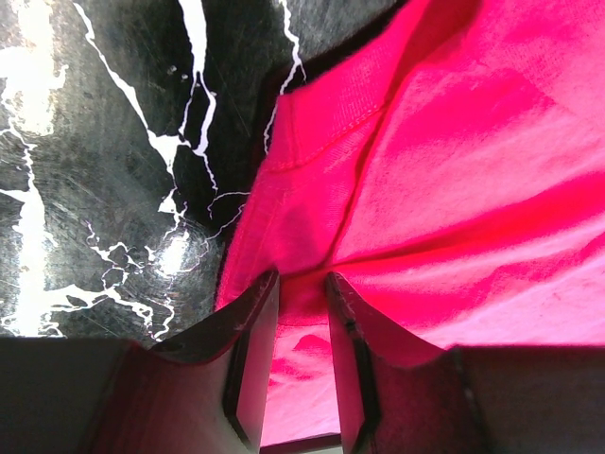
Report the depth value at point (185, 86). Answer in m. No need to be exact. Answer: 0.09
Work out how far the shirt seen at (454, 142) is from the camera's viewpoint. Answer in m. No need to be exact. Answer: 0.12
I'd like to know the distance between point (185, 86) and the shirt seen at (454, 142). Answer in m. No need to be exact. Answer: 0.08
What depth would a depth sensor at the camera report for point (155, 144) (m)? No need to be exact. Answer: 0.10
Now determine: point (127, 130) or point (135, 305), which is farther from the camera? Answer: point (135, 305)
